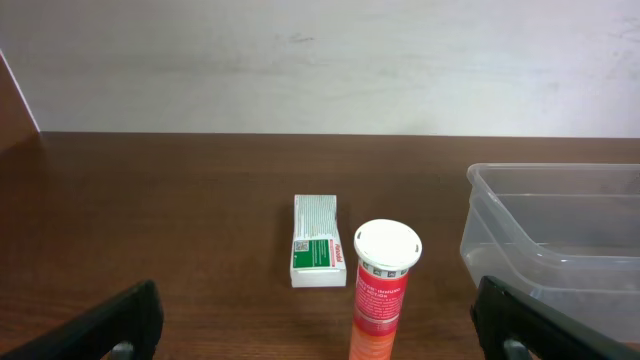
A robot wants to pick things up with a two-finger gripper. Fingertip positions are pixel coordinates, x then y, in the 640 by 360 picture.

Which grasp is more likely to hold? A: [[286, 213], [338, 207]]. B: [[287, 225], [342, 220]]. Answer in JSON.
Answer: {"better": "B", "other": "off_balance"}

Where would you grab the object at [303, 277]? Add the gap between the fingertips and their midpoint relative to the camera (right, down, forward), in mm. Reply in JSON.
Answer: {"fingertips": [[284, 243], [346, 241]], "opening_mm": 66, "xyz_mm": [-5, 67, 352]}

